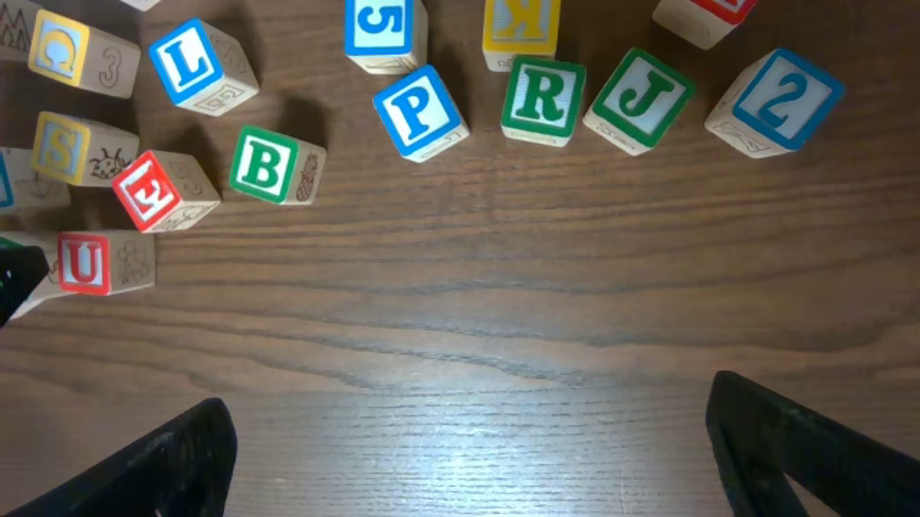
the cube at (x=778, y=102) relative to gripper: 12.2 cm to the right; 5.1 cm up; 11.3 cm forward.
